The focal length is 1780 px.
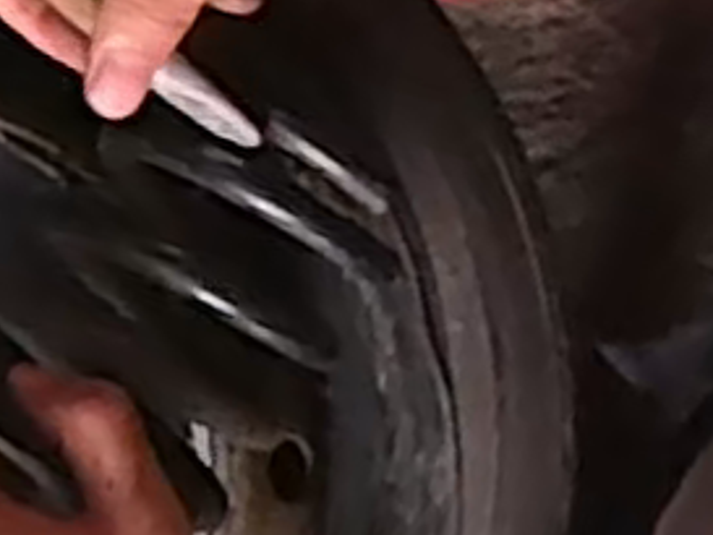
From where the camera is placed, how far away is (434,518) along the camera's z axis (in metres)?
0.556

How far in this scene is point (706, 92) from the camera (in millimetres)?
1431

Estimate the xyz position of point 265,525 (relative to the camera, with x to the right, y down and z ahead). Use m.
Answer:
(-0.029, 0.082, 0.570)

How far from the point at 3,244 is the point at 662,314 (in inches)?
36.07

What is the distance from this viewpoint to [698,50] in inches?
56.39

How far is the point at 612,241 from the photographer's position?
1412 mm

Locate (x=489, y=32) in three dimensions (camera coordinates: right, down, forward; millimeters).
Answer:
(104, -185, 1403)

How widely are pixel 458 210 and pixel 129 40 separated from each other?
1.035ft

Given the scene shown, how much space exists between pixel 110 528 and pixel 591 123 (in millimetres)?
1033

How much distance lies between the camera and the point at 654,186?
4.663ft

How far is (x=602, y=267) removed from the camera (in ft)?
4.622

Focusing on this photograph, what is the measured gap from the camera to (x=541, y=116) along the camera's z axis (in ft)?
4.622

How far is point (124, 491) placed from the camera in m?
0.429

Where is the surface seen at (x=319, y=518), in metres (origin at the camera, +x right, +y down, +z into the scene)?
(-0.012, 0.081, 0.582)

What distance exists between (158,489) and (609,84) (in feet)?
3.399

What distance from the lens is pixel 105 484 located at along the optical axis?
0.429 meters

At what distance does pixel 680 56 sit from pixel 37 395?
1.062m
